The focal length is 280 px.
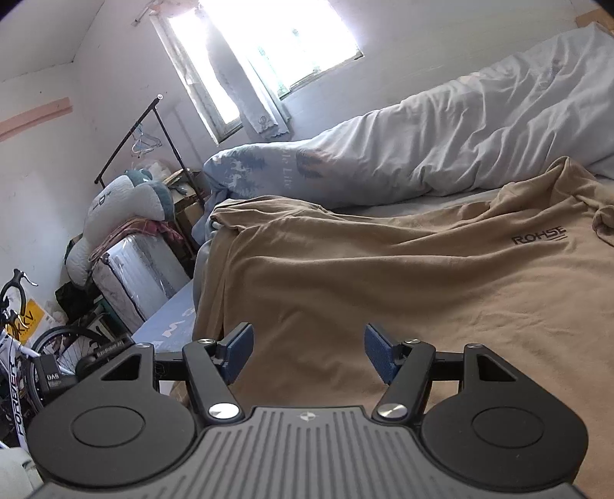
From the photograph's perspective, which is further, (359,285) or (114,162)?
(114,162)

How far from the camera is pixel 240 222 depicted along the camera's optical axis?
372mm

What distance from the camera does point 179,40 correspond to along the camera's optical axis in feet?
4.135

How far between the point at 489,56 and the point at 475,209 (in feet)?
3.216

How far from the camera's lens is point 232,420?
0.054 meters

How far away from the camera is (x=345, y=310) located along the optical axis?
300 mm

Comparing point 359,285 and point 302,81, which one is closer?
point 359,285

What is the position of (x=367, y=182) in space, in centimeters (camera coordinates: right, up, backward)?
(14.3, 18.2, -64.9)

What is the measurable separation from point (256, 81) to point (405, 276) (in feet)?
4.106

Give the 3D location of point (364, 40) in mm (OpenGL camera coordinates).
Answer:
(251, 954, -959)

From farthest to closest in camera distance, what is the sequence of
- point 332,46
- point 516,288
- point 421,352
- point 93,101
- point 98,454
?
point 93,101
point 332,46
point 516,288
point 421,352
point 98,454

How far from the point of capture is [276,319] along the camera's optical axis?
12.15 inches

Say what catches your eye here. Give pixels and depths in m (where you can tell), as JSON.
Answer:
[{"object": "rolled white duvet", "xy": [461, 134], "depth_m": 0.569}, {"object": "tan shirt", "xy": [403, 276], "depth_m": 0.301}, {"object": "clothes rail", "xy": [142, 118], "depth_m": 1.351}, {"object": "bicycle", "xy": [22, 349]}]

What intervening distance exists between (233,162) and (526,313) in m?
0.863

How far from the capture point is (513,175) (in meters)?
0.428

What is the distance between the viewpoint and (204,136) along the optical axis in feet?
4.969

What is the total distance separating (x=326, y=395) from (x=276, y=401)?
5.4cm

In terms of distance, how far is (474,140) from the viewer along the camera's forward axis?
538 millimetres
